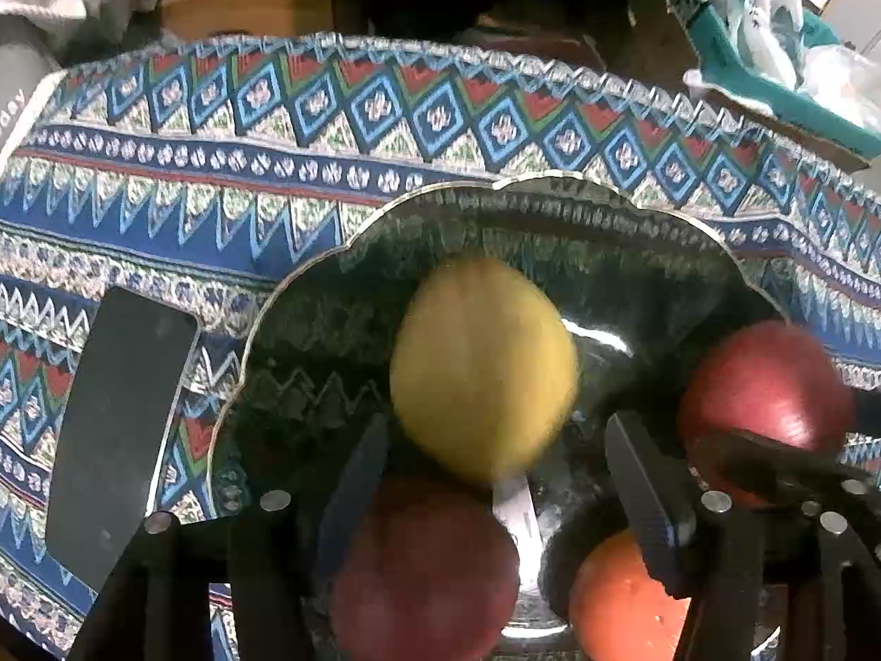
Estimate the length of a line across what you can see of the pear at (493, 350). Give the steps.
Actual span ≈ 6.0 cm
Edges: (420, 448), (540, 290)
Span in the image = √((540 − 420)² + (448 − 290)²) = 198 px
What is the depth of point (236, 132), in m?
0.194
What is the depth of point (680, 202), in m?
0.230
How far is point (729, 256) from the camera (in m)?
0.166
